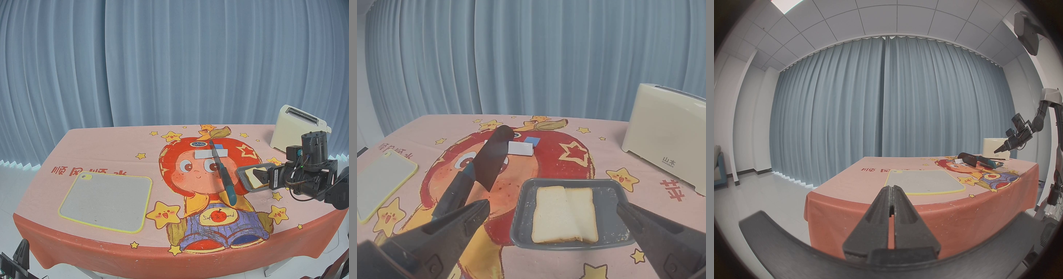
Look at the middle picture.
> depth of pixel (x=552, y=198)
6.7 inches.
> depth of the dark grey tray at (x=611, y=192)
7.1 inches.
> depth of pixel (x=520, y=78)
37.9 inches.
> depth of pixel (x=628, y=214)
2.7 inches.
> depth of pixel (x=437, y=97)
49.7 inches.
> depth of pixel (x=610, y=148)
11.3 inches.
